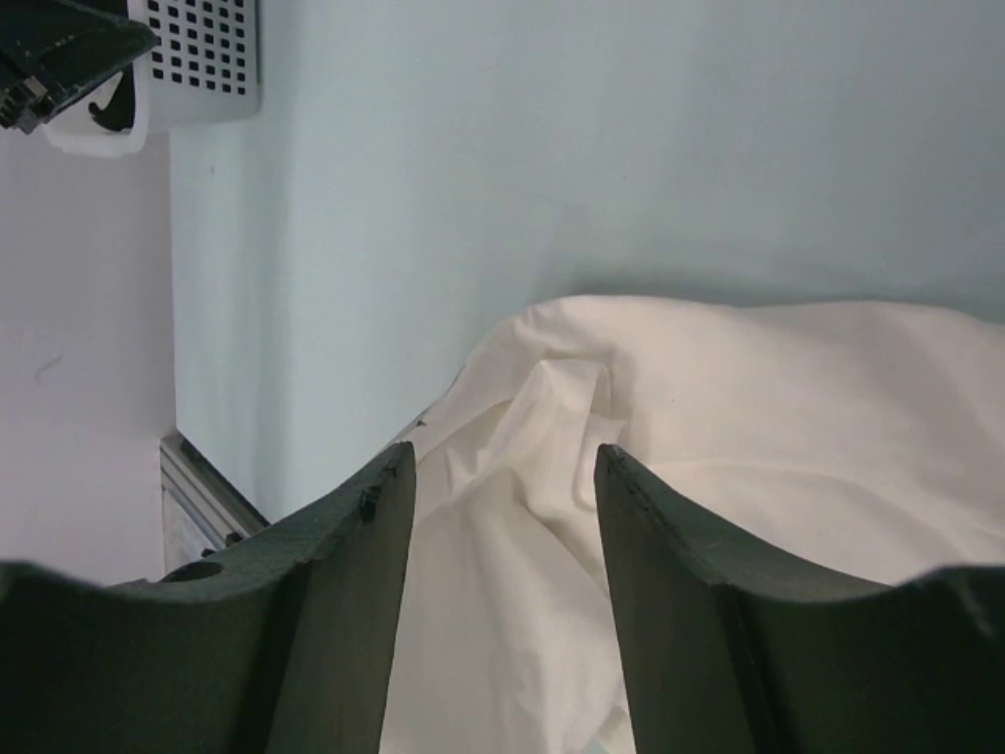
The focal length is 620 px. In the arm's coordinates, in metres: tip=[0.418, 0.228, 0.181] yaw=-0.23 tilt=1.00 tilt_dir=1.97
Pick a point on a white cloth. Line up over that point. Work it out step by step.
White cloth: at (839, 428)
Where the gripper would land: (743, 385)
Gap right in the picture ≈ 0.037 m
Gap up in the picture ≈ -0.014 m
Picture right, in the arm's axes = (cos(yaw), sin(yaw)) = (cos(-0.23), sin(-0.23)) = (0.974, -0.228)
Picture up, in the arm's axes = (-sin(yaw), cos(yaw)) = (0.228, 0.974)
Move = gap right × picture right + gap up × picture up = 0.037 × (0.974, -0.228) + (-0.014) × (0.228, 0.974) = (0.033, -0.022) m
Target = tip + move = (0.418, 0.228) + (0.033, -0.022) = (0.451, 0.206) m
Length of the move = √(0.033² + (-0.022)²) = 0.040 m
Lined up to begin with (within 0.02 m)? 0.040 ≥ 0.02, so no
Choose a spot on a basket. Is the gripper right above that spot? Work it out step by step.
Basket: at (197, 77)
Where the gripper would land: (743, 385)
Gap right in the picture ≈ -0.394 m
Gap up in the picture ≈ 0.198 m
Picture right, in the arm's axes = (cos(yaw), sin(yaw)) = (cos(-0.23), sin(-0.23)) = (0.974, -0.228)
Picture up, in the arm's axes = (-sin(yaw), cos(yaw)) = (0.228, 0.974)
Move = gap right × picture right + gap up × picture up = -0.394 × (0.974, -0.228) + 0.198 × (0.228, 0.974) = (-0.339, 0.283) m
Target = tip + move = (0.418, 0.228) + (-0.339, 0.283) = (0.079, 0.511) m
Length of the move = √((-0.339)² + 0.283²) = 0.442 m
Lined up (within 0.02 m)? 0.442 ≥ 0.02, so no
